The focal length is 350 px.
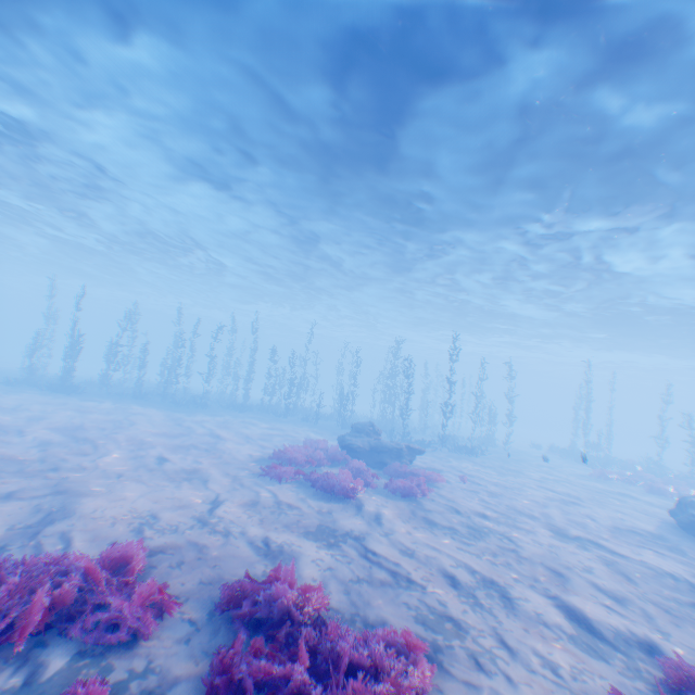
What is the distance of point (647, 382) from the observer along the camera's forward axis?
229ft

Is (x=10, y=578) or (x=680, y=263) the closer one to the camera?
(x=10, y=578)

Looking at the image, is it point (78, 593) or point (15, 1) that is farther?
point (15, 1)

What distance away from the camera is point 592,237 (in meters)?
17.6

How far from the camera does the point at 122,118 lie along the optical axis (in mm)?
14078

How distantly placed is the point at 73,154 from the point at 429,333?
4439 cm

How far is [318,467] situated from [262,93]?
542 inches

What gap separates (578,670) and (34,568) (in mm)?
7676

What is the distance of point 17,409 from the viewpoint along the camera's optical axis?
1628cm

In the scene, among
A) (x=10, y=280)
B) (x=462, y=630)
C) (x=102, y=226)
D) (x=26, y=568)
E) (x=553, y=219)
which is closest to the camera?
(x=26, y=568)

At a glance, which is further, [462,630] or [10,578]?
[462,630]

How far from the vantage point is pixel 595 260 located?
20078mm

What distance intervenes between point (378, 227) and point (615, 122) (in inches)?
451

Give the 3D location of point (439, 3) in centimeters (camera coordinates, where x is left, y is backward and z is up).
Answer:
(-217, -821, 812)

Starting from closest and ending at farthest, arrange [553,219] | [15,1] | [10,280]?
[15,1]
[553,219]
[10,280]

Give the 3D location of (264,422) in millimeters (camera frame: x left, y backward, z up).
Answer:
(5719, -23922, -5196)

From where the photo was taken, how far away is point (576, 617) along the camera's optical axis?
20.8 ft

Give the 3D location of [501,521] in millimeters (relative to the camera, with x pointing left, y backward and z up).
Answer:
(-4843, -10953, -5494)

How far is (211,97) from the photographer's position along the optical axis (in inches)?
480

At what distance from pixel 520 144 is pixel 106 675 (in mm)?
16182

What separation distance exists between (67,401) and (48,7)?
1864 cm

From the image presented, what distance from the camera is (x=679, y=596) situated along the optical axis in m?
7.75

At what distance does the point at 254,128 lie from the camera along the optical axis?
44.2 ft
